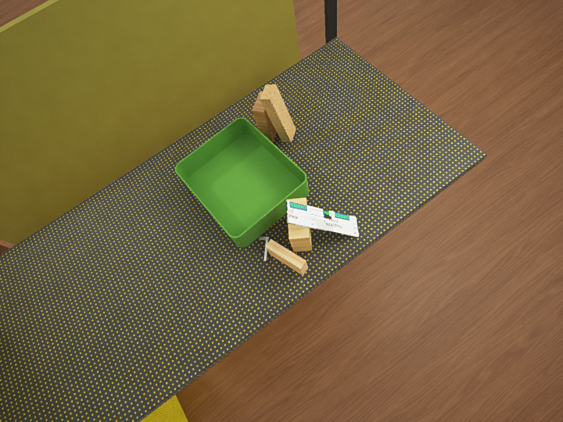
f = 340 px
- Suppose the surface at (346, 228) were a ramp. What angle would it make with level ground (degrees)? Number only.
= 40
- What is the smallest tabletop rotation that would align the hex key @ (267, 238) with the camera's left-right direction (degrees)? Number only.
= 86
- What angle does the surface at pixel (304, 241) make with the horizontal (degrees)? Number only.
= 89
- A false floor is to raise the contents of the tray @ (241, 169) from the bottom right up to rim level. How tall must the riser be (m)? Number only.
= 0.066
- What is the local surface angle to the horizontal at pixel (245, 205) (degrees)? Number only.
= 0
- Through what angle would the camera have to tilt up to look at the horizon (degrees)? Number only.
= 64
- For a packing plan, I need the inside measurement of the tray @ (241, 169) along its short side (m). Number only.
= 0.224
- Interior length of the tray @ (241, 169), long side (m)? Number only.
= 0.265
